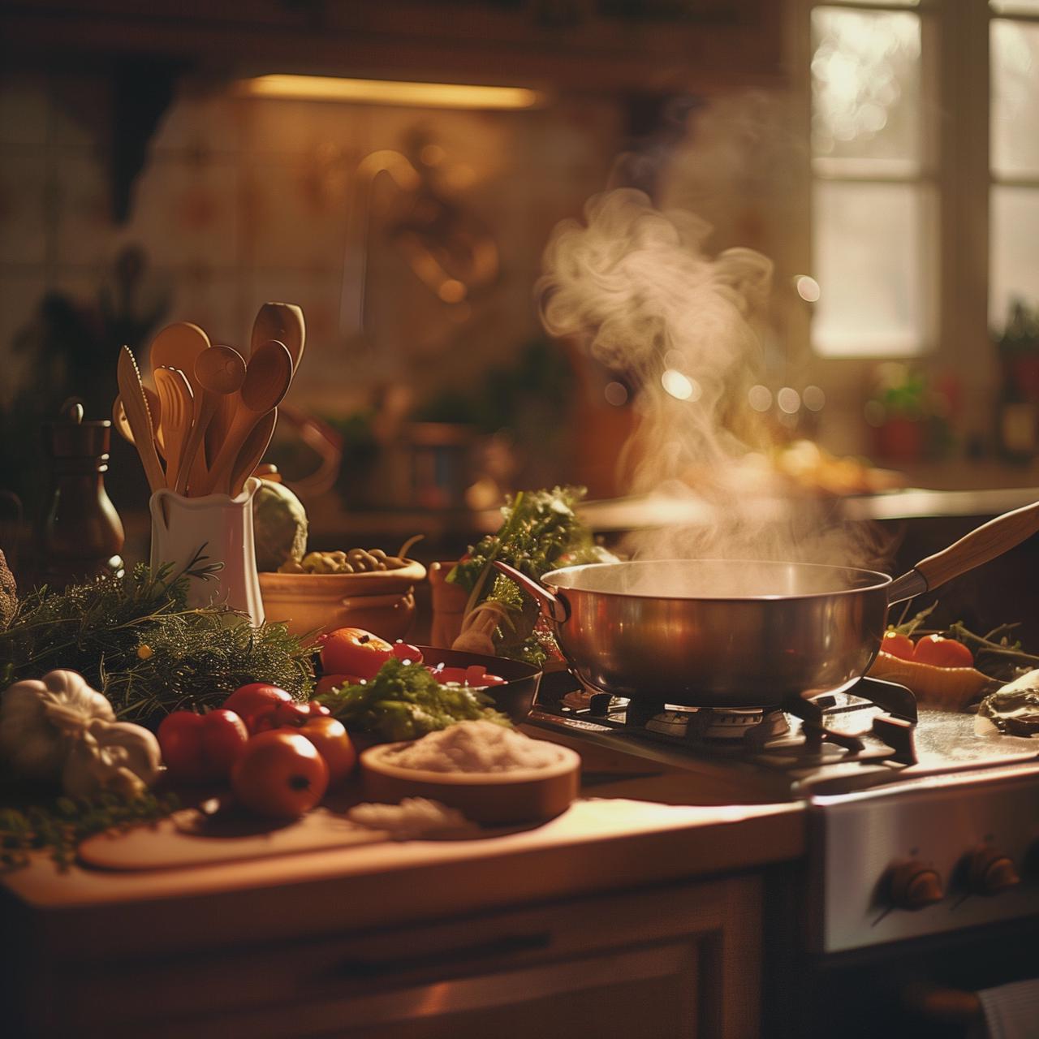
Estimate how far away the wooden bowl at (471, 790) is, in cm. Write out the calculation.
Edge pixels: (361, 785), (579, 788)
True span ≈ 14.9 cm
Span in the image = √((579 - 361)² + (788 - 785)²) = 218 px
Focal length ≈ 1400 px
Distance from the camera = focal length × true span / span in the image = 1400 × 14.9 / 218 = 95.7 cm
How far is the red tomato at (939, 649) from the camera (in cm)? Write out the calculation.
Edge pixels: (914, 646), (973, 658)
True span ≈ 6.1 cm
Span in the image = √((973 - 914)² + (658 - 646)²) = 60 px
Distance from the camera = focal length × true span / span in the image = 1400 × 6.1 / 60 = 142.3 cm
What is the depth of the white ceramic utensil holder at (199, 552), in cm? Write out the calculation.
Edge pixels: (253, 479), (253, 625)
True span ≈ 13.9 cm
Span in the image = 625 - 479 = 146 px
Distance from the camera = focal length × true span / span in the image = 1400 × 13.9 / 146 = 133.3 cm
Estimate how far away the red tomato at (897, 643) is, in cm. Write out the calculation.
Edge pixels: (882, 639), (914, 651)
True span ≈ 3.5 cm
Span in the image = √((914 - 882)² + (651 - 639)²) = 34 px
Distance from the camera = focal length × true span / span in the image = 1400 × 3.5 / 34 = 144.1 cm
